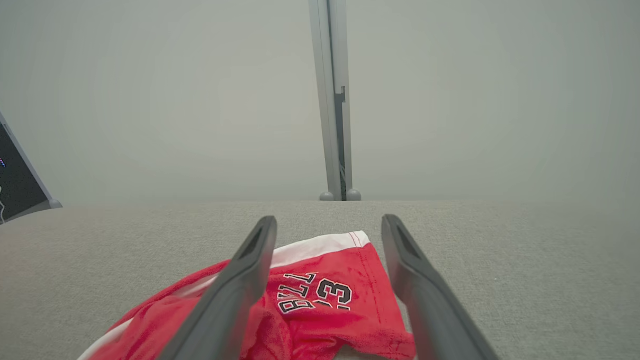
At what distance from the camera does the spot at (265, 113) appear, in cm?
65.7 cm
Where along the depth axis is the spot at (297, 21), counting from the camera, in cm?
56.6 cm
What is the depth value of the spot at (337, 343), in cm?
17.6 cm
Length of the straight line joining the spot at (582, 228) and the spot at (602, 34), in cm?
44.6 cm
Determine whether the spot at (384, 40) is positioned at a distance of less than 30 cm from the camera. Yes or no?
No
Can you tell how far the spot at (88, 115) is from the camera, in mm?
734 mm
